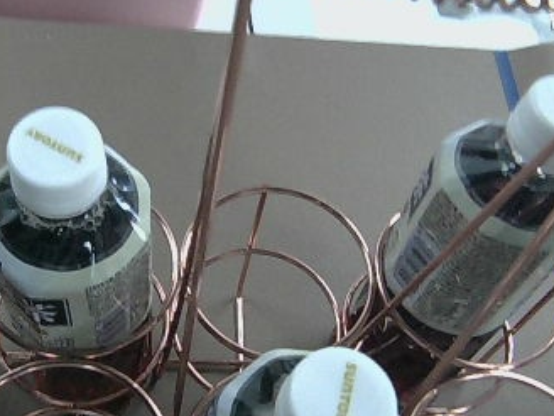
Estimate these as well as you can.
The surface at (424,239) is how far from the camera (centimeters)? A rough figure will do.
Answer: 33
depth from camera for the surface at (272,284)
(Unit: centimeters) A rough figure will do.
Answer: 47
Distance of the surface at (286,394) from the lens (centimeters)? A rough figure will do.
Answer: 21
what depth is the surface at (338,246) at
(Unit: centimeters) A rough figure will do.
Answer: 49
Need to know the nearer one: the surface at (71,335) or the surface at (269,288).
Answer: surface at (71,335)
How much distance separates the camera from the surface at (293,178) (centimeters)? A rough figure will do.
Answer: 52
Checking: how far is the surface at (338,246) from the surface at (71,335) (centimeters)? A rough figure will do.
Answer: 23
